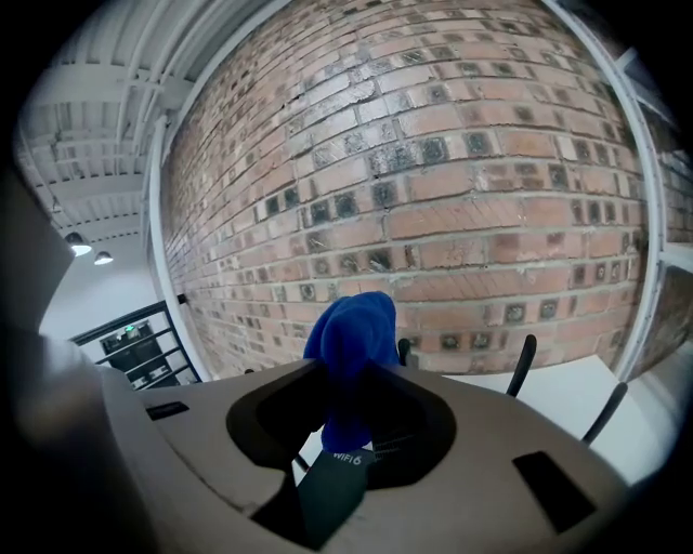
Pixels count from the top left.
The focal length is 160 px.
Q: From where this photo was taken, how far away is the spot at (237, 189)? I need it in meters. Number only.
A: 0.459
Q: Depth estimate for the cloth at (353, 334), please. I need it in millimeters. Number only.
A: 93
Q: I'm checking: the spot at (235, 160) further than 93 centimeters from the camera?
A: No
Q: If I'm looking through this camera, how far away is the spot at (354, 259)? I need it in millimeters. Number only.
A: 343
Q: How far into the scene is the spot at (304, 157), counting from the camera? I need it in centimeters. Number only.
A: 33.2
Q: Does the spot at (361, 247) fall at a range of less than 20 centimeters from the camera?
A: No
